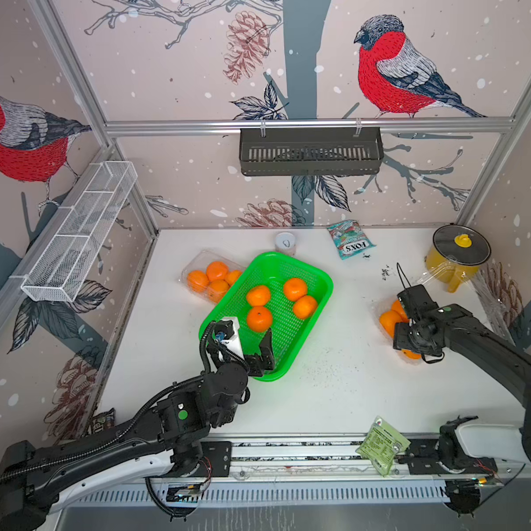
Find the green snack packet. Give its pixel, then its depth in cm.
(381, 447), 75.4 cm
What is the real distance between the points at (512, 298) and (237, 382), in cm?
87.9
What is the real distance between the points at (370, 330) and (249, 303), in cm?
37.4
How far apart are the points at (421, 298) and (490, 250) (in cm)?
45.8
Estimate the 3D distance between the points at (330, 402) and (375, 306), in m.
0.296
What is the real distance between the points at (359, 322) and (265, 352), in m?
0.401
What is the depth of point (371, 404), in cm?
83.1
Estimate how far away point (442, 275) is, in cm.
97.6
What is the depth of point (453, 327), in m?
0.589
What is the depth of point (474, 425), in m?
0.621
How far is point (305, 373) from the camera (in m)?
0.884
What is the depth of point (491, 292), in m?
1.086
